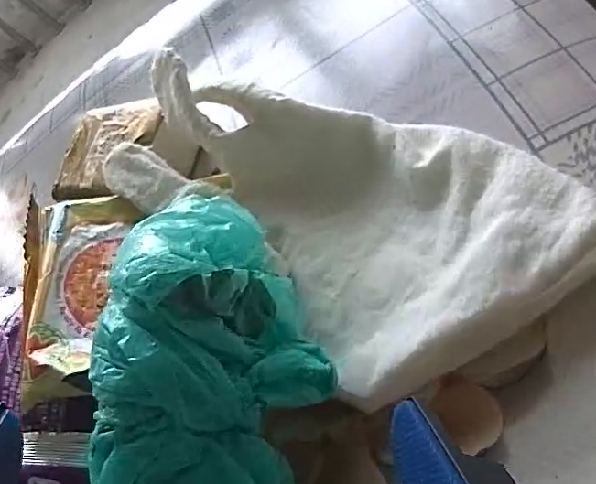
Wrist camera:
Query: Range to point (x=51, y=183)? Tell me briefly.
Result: Somewhere near 12.3 inches.
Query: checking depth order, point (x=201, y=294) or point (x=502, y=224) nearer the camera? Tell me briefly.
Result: It's point (x=201, y=294).
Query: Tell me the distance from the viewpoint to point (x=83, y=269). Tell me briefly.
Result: I'd say 7.0 inches.
